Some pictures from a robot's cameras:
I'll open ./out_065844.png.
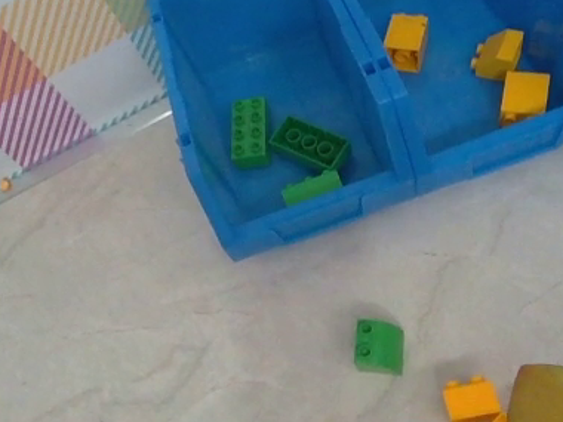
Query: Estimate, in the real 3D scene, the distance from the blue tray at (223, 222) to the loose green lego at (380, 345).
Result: 14.1 centimetres
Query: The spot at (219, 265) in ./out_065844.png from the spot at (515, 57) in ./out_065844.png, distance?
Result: 29.9 centimetres
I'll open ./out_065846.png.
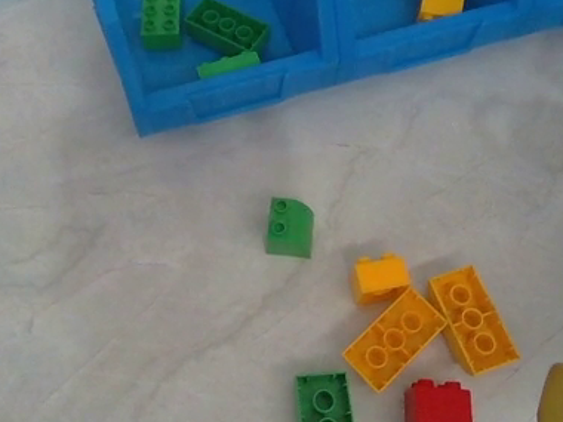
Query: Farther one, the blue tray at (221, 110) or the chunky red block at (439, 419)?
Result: the blue tray
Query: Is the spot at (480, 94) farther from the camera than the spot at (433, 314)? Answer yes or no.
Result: yes
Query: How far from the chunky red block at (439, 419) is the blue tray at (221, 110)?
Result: 24.8 centimetres
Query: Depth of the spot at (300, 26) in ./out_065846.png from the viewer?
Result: 43.8 centimetres
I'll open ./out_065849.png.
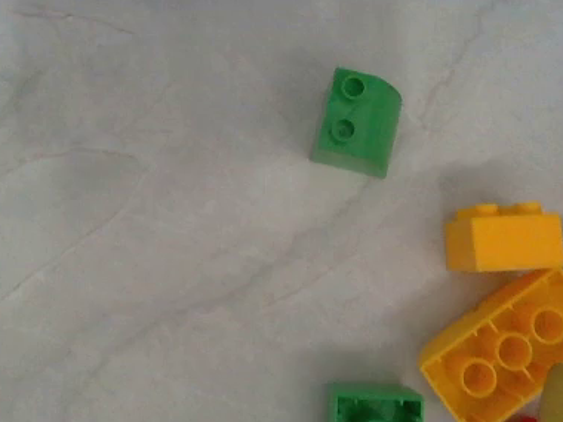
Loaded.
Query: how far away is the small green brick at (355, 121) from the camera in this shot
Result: 21.2 centimetres
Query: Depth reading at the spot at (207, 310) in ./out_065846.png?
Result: 39.6 centimetres
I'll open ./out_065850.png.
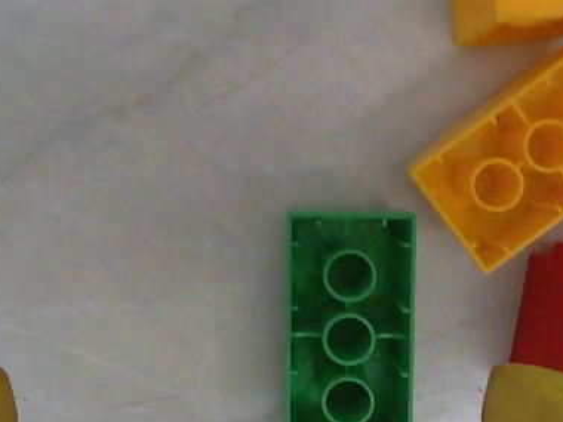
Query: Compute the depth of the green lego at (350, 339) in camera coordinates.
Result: 15.2 centimetres
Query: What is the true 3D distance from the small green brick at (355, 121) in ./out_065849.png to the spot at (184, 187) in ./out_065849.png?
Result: 7.4 centimetres
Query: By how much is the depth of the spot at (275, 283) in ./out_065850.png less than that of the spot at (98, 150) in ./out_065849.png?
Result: 6.7 centimetres
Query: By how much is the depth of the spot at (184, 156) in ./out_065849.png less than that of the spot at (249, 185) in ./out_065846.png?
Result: 19.6 centimetres
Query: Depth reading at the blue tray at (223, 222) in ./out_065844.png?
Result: 42.9 centimetres
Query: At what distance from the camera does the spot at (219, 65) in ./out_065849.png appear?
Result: 24.1 centimetres
